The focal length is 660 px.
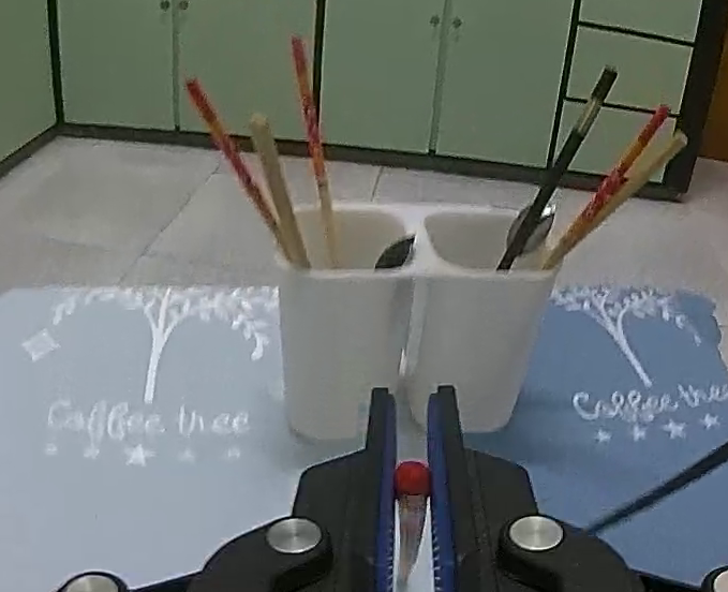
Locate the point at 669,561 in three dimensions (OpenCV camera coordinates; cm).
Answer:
(16.5, 15.1, 31.5)

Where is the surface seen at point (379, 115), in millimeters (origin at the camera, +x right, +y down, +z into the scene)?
(42, -543, 1930)

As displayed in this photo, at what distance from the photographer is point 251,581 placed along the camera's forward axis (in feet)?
0.243

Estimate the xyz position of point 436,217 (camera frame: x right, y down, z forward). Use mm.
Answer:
(42, -46, 379)

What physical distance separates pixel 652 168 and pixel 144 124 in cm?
204.1

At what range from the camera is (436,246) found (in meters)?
0.376

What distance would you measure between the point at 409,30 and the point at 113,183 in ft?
3.200

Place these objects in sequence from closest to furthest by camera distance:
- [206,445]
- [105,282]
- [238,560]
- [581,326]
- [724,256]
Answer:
1. [238,560]
2. [206,445]
3. [581,326]
4. [105,282]
5. [724,256]

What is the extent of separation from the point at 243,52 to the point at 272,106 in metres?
0.195

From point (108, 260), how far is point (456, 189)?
3.283 feet

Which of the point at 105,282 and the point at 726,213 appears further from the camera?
the point at 726,213

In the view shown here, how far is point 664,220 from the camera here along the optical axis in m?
1.825

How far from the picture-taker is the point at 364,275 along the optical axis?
1.047 feet

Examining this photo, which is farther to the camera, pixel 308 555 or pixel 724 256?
pixel 724 256

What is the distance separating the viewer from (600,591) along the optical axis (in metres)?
0.069

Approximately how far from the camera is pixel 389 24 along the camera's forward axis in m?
1.766

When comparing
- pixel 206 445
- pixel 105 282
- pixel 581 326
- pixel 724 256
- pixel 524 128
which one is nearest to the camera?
pixel 206 445

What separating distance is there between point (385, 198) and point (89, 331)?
143.4cm

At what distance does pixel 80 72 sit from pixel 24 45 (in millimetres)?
247

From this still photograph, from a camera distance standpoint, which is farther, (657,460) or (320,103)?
(320,103)

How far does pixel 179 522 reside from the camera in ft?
1.078

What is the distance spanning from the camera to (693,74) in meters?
1.686

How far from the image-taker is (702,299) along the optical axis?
0.583 metres
